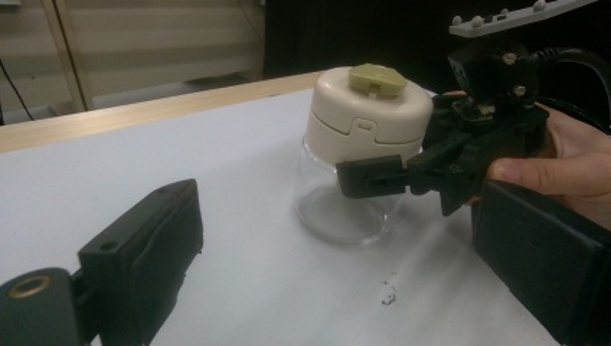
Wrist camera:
(1) Locate the cream lid and estimate the distance from the camera (inches).
Solution: 369,111, 6.9 in
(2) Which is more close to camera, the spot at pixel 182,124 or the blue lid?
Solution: can't see any blue lid
(3) Tell me the distance between the spot at pixel 43,150 and the spot at pixel 395,23.
Solution: around 31.0 in
(4) Give a pixel on a jar, and its distance along the optical axis in inches.
Solution: 363,152, 7.3 in
